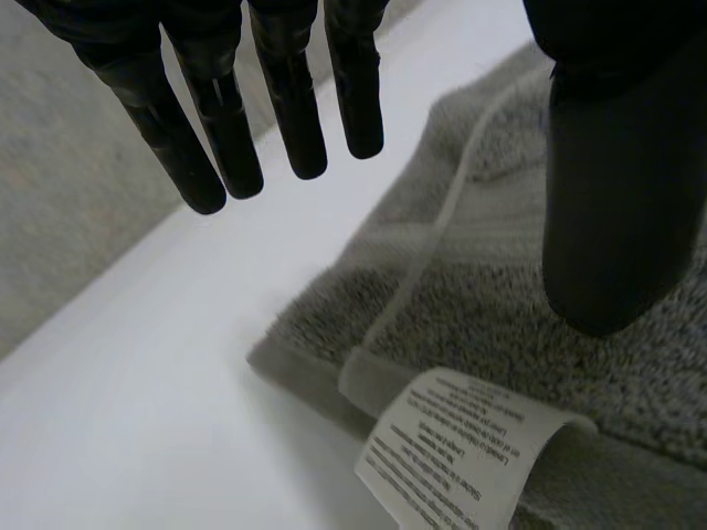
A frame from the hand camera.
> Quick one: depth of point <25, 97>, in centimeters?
50 cm
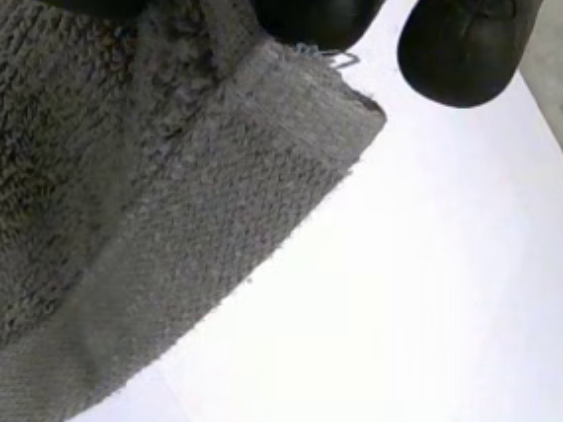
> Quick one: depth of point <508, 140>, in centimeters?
60 cm
